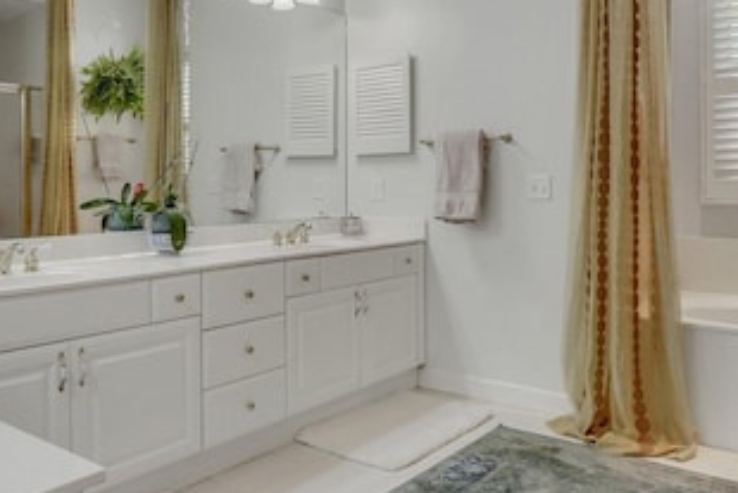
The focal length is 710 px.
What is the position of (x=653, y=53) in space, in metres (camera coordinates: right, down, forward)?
(1.14, -0.79, 2.88)

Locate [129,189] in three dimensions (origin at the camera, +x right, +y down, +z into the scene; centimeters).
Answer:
(-99, -24, 285)

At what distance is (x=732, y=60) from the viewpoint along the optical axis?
11.9 ft

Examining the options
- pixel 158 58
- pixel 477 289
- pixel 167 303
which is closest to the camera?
pixel 167 303

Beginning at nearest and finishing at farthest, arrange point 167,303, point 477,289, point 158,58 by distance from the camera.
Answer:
point 167,303
point 158,58
point 477,289

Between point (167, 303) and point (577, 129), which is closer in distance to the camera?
point (167, 303)

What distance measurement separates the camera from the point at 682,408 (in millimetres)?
2968

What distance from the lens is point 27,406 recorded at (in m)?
1.99

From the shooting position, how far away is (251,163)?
344 centimetres

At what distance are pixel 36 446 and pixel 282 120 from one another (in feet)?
9.49

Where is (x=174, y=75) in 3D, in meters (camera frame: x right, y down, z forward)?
(-0.86, -0.76, 3.04)

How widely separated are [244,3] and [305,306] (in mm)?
1516

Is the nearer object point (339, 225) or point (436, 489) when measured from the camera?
point (436, 489)

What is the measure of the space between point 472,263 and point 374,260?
0.52m

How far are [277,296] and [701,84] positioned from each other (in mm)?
2471

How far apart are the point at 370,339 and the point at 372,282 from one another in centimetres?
27

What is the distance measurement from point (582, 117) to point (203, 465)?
2.07 m

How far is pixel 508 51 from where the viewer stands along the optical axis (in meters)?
3.36

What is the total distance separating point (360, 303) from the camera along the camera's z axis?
328 centimetres

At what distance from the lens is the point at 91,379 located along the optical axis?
2.16m

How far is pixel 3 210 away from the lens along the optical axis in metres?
2.41

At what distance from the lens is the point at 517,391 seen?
137 inches

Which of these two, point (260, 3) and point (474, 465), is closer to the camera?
point (474, 465)
